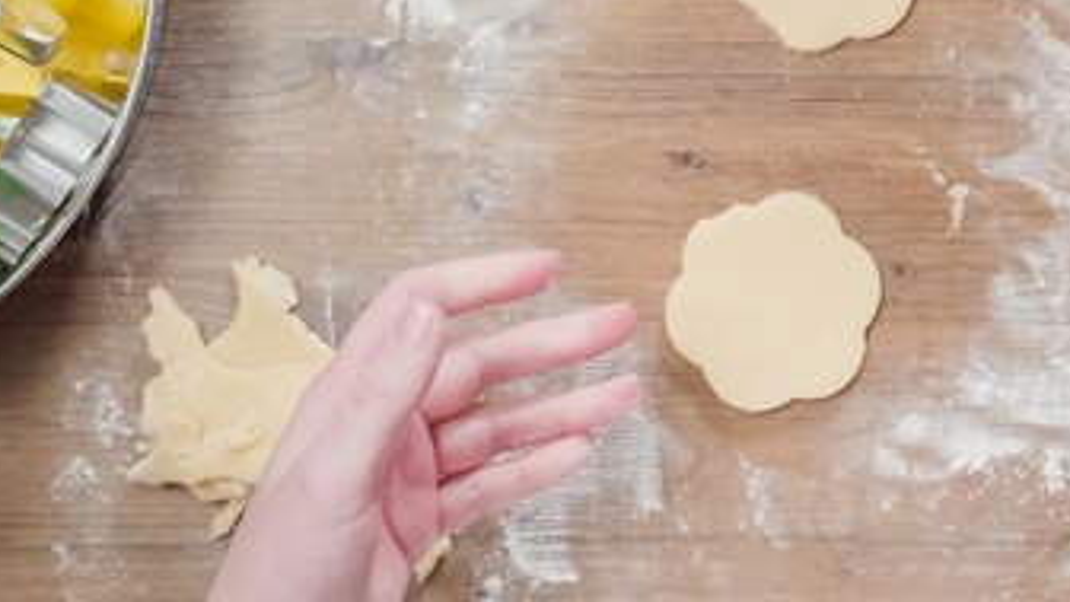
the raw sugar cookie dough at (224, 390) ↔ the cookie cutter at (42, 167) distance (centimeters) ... 9.6
